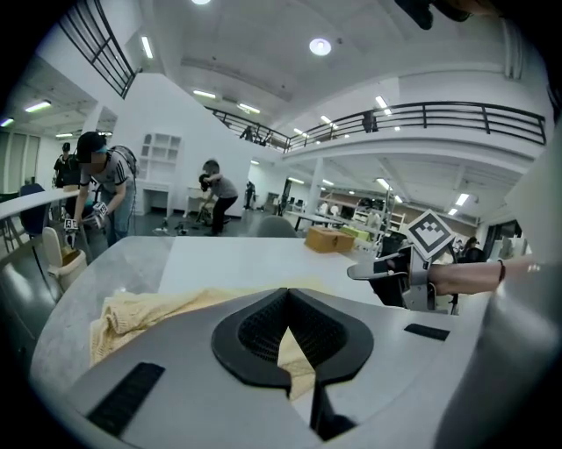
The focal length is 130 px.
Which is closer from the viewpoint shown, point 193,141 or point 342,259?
point 342,259

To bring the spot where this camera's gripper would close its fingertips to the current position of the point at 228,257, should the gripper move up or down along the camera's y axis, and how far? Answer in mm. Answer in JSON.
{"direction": "down", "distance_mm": 56}

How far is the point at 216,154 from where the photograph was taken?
119.55 inches

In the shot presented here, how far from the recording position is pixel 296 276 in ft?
1.281

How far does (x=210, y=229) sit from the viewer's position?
2483 millimetres

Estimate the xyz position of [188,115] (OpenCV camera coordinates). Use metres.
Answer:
(-2.391, -2.663, 2.272)

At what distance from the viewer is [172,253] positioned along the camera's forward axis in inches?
12.49

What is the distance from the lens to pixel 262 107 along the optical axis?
5897 millimetres

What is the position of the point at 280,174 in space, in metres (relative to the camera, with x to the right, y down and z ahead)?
(-0.254, -2.418, 6.257)

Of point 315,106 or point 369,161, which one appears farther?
point 315,106

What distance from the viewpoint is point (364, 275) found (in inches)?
8.17

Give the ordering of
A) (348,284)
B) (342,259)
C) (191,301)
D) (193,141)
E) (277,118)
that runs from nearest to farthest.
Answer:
(191,301) < (348,284) < (342,259) < (193,141) < (277,118)

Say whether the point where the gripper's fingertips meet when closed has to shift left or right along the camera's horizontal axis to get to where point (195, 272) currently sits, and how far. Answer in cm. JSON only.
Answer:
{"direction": "left", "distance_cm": 23.5}

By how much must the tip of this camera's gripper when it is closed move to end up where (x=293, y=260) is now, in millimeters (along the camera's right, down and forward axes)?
(22, 87, 384)

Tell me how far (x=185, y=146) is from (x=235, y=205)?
6.830ft

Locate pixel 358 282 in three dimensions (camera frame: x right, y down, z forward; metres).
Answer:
(0.257, 0.211, 0.412)

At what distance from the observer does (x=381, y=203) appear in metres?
2.440

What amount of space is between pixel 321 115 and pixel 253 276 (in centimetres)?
748.6

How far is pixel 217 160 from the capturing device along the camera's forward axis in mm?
3097

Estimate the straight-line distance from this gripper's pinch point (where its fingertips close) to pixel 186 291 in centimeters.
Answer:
25.6

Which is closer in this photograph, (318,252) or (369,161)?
(318,252)

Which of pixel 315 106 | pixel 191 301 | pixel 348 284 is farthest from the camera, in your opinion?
pixel 315 106

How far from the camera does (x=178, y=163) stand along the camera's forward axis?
2531 mm

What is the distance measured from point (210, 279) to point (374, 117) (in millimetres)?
4313

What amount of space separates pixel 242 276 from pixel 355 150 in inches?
137.75

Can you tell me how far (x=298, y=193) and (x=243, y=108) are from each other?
227.75 inches

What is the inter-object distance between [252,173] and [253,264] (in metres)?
5.975
